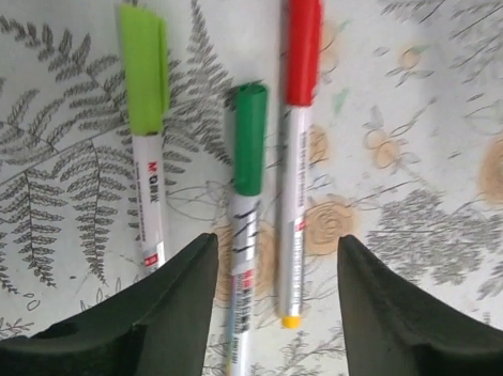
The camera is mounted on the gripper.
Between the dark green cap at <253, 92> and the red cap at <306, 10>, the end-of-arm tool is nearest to the dark green cap.
